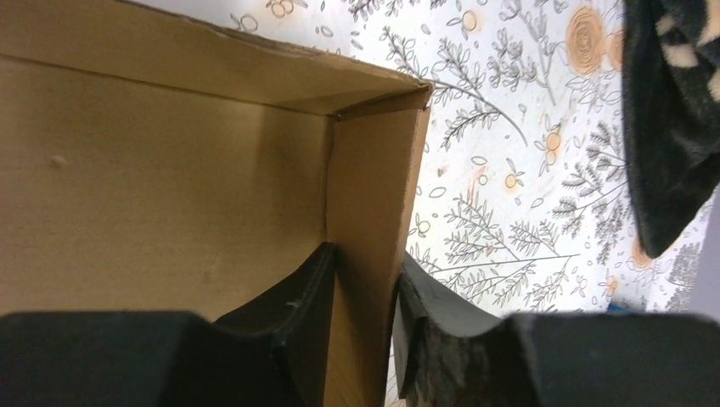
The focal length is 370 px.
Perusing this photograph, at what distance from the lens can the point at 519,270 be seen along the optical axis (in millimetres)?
230

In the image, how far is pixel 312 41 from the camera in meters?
0.15

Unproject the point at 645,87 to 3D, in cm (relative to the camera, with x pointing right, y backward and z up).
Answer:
(19.5, -25.0, 8.3)

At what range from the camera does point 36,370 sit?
31 millimetres

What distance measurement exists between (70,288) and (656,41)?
13.78 inches

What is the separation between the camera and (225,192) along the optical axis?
14.4 centimetres

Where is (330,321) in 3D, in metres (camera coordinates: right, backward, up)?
(-0.012, -0.132, -0.041)

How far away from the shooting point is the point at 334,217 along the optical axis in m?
0.15

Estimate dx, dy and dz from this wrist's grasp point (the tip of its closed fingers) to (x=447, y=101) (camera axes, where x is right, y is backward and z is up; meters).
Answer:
(0.042, -0.033, 0.071)

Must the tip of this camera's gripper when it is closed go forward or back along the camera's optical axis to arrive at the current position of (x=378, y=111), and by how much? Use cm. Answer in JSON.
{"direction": "back", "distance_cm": 2.7}

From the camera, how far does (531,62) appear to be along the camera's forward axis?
20.6 cm

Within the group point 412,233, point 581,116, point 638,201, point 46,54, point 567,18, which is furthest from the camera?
point 638,201

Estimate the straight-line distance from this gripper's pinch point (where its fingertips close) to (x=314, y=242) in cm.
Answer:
2.6

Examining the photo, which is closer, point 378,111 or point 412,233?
point 378,111

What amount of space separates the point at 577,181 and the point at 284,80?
0.21m

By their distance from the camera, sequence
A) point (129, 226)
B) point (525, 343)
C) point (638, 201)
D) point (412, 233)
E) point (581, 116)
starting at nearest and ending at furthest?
point (525, 343) < point (129, 226) < point (412, 233) < point (581, 116) < point (638, 201)

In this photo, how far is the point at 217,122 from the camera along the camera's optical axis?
5.40 inches

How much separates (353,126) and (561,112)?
15.6 cm

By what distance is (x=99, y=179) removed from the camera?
124 millimetres

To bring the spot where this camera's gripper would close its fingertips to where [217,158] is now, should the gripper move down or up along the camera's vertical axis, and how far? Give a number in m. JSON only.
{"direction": "up", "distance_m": 0.037}

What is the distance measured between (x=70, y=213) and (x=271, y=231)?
6.9 centimetres

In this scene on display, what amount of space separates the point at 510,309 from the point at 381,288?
15.0 cm

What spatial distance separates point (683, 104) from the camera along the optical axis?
0.861ft

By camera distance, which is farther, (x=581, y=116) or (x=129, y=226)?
(x=581, y=116)

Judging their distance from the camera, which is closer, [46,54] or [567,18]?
[46,54]

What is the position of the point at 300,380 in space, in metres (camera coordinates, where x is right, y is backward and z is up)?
(-0.013, -0.074, -0.035)

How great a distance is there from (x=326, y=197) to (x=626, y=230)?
9.98 inches
